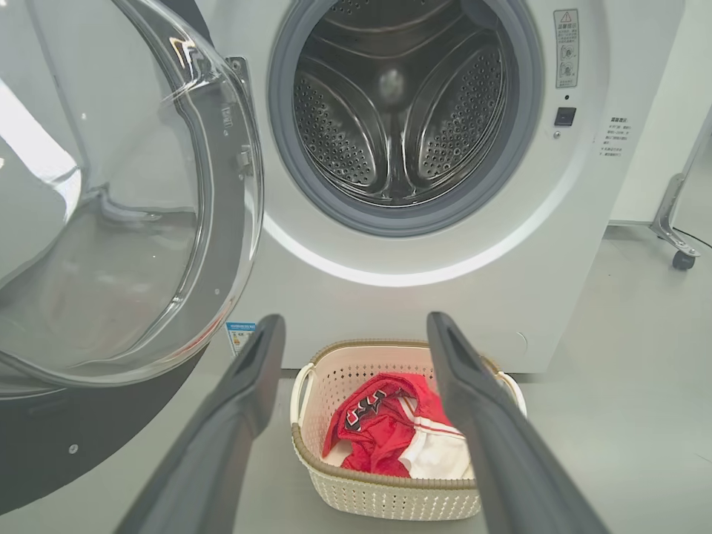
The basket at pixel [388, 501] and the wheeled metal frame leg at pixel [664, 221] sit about 1280 millimeters from each other.
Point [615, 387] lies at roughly 752 millimeters from the camera.
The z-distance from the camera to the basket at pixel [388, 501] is 448 millimeters.
